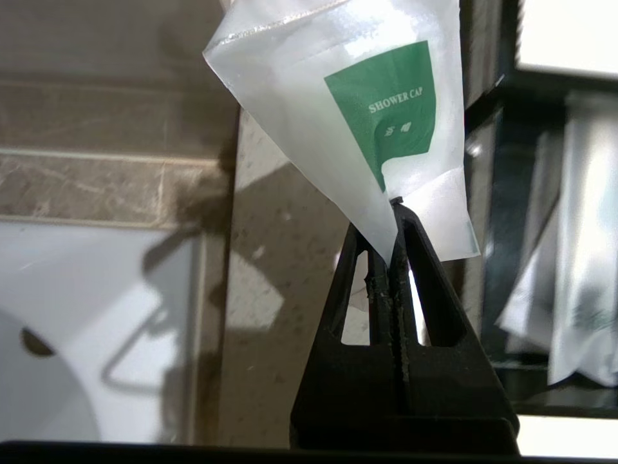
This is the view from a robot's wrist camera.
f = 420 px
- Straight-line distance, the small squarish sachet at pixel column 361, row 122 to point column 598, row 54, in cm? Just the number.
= 12.0
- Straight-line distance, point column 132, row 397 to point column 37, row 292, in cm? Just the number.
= 15.0
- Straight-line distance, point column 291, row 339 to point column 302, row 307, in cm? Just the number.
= 1.7
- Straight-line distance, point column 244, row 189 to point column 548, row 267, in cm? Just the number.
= 16.0
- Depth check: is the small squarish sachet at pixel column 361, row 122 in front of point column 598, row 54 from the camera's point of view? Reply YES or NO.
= YES
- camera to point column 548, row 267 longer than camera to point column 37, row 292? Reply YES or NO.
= NO
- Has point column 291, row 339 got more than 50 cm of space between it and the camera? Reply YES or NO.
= NO
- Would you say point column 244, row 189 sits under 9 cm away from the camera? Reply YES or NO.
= NO
